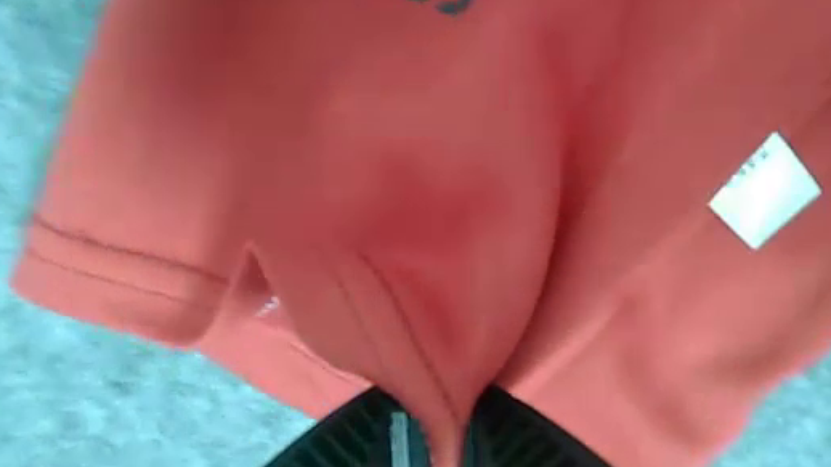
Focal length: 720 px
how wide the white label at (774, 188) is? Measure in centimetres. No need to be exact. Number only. 2
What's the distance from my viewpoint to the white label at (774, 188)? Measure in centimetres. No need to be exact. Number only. 14
